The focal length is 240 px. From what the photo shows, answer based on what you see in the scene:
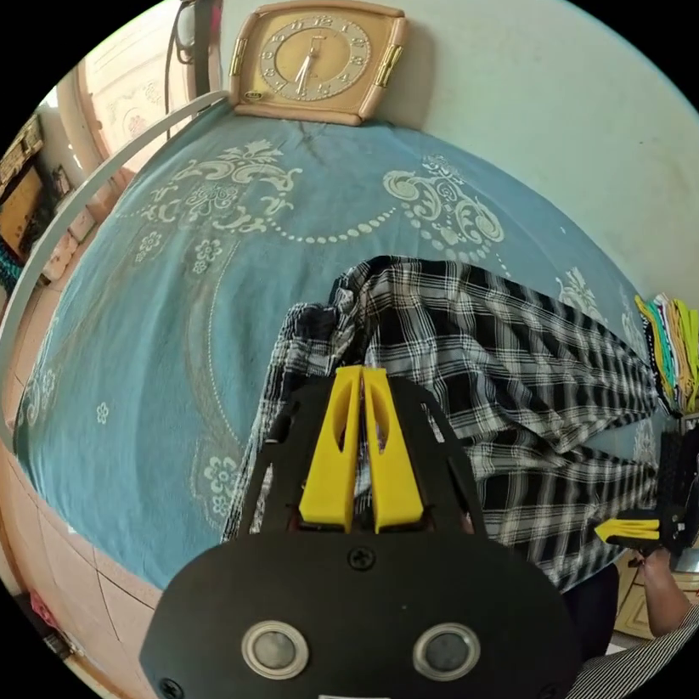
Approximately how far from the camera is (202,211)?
0.29 meters

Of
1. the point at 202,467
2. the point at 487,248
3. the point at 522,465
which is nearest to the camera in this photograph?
the point at 202,467

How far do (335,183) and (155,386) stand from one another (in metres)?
0.39

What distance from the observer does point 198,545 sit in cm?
15.9

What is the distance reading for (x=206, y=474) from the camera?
0.19 meters

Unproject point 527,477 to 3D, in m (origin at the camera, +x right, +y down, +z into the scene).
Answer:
(0.233, 0.162, 0.228)

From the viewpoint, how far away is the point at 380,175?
0.38m

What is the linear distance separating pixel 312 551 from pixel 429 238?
392mm

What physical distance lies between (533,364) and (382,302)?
0.809ft

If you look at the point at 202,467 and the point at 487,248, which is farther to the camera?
the point at 487,248

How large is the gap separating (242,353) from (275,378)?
56 mm

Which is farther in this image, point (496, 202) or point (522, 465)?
point (496, 202)

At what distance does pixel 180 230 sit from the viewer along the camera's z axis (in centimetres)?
27.9

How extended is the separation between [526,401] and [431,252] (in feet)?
0.82

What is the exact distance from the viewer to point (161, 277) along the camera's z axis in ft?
0.82

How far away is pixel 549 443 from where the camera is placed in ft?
0.79

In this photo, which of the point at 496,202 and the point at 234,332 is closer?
the point at 234,332

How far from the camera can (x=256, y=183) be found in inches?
12.97

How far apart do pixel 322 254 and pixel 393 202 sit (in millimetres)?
172

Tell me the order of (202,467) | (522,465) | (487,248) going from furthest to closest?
(487,248) > (522,465) > (202,467)

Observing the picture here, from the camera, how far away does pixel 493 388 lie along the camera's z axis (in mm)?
258

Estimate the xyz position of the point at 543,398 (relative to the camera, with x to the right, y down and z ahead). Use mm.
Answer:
(293, 66, 281)

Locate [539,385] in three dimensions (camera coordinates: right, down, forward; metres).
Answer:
(0.285, 0.046, 0.285)
